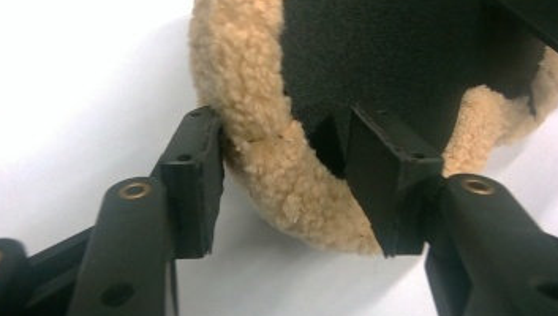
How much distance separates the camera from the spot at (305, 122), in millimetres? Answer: 109 mm
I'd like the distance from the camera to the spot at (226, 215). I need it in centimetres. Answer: 14.0 cm
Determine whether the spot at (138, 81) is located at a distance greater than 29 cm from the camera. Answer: No
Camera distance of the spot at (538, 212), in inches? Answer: 7.2 in
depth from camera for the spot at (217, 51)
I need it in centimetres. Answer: 9.2 cm
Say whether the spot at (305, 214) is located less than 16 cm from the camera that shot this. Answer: Yes
